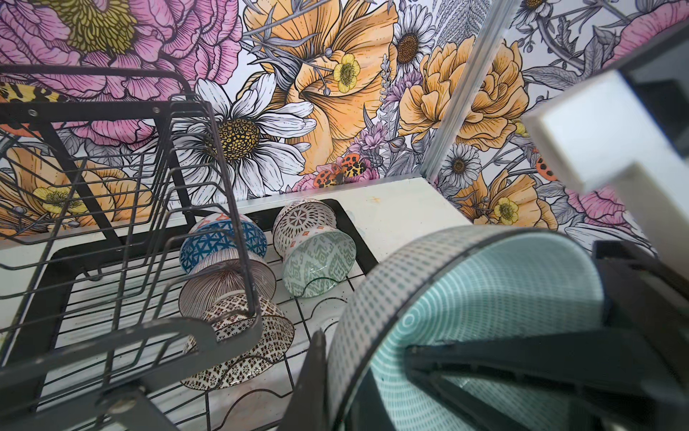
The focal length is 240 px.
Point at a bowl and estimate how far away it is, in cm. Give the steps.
Location: (321, 250)
Edge pixels: (284, 261), (354, 261)
Size in the image = 354 - 284 = 70 px
Physical size ≈ 11.1 cm
Distance = focal length × physical size / size in the image = 240 × 11.1 / 70 = 38.1 cm
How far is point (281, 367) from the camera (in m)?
0.303
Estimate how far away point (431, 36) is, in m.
0.513
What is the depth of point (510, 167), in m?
0.571
